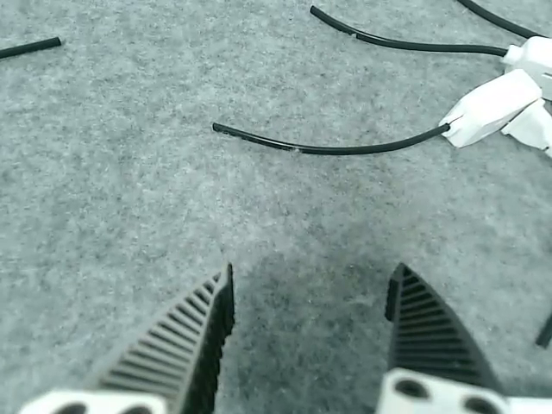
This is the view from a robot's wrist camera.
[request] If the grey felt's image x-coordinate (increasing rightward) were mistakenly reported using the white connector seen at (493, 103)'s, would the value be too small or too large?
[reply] Too large.
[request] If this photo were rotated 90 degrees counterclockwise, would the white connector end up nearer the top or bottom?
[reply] Top.
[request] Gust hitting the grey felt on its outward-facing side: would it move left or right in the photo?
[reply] Right.
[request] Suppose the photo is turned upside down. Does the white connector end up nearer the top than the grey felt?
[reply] No.
